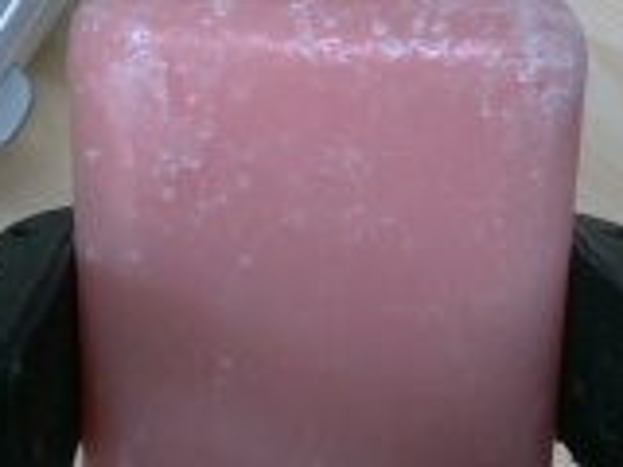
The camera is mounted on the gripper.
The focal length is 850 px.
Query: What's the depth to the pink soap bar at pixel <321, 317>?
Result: Approx. 8.1 cm
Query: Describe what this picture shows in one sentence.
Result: A pink, round-cornered block with whitish specks, resembling a bar of soap, fills most of the view between two black gripper fingers, with a pale wood-look surface behind it.
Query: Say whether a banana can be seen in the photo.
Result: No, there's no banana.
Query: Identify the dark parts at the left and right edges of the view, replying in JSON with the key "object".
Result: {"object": "gripper fingers"}
